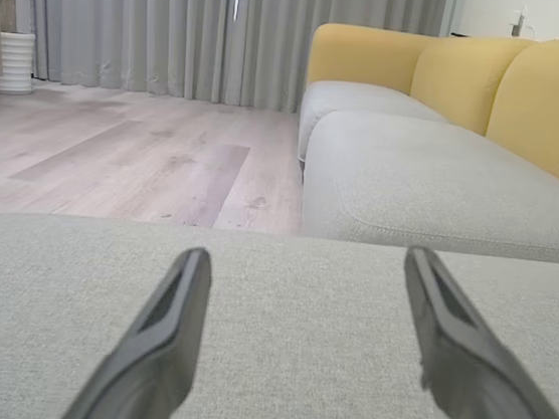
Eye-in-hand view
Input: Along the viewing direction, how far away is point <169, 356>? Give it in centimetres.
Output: It's 7.9 cm away.
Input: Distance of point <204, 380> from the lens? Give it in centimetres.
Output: Close to 27.8 cm.
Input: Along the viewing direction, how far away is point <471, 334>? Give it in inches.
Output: Around 3.1 in.
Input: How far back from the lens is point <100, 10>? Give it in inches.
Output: I'd say 144.3 in.
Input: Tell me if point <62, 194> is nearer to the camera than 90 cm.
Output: no
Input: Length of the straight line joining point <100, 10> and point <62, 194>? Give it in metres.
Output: Roughly 2.588 m in a straight line.
